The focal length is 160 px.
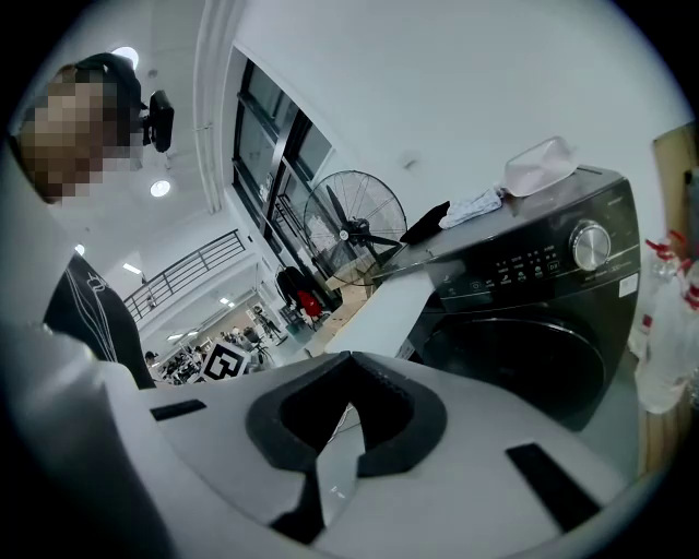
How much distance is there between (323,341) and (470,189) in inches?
106.00

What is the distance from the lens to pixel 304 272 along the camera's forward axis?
139.42 inches

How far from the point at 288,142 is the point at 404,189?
1812 mm

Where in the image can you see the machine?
(534, 318)

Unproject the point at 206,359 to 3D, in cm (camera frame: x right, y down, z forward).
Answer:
(-21.7, 13.0, 18.4)

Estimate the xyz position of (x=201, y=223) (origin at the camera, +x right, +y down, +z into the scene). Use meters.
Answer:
(-4.878, -1.632, 4.160)

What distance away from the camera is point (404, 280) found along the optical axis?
41.5cm

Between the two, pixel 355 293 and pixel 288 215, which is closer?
pixel 355 293

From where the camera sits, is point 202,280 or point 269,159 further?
point 202,280

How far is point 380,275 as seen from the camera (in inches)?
18.81

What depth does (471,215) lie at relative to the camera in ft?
1.185

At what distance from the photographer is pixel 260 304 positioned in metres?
4.784

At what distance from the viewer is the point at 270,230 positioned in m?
3.958

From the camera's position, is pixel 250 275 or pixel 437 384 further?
pixel 250 275

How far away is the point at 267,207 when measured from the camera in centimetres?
307.2

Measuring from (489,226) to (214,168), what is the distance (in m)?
5.700

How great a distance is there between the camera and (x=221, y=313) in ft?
13.797

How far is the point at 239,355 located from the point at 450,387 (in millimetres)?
268
